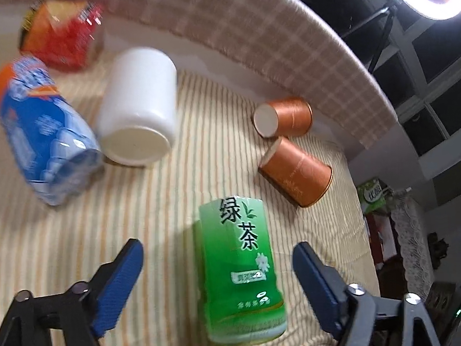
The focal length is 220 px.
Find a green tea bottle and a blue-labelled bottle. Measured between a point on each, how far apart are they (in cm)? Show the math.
Green tea bottle: pixel (242, 270), depth ≈ 14.5 cm
Blue-labelled bottle: pixel (41, 129), depth ≈ 10.6 cm
Difference across the image ≈ 15.8 cm
Depth difference = 14.5 − 10.6 = 3.9 cm
Distance = √(difference across the image² + depth difference²) = √(15.8² + 3.9²) = 16.3 cm
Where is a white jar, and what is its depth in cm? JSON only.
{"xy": [139, 108], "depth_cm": 15.1}
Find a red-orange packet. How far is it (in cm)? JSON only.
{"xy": [63, 38], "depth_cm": 15.1}
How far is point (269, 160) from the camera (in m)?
0.27
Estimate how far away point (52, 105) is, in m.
0.12
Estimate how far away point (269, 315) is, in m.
0.13
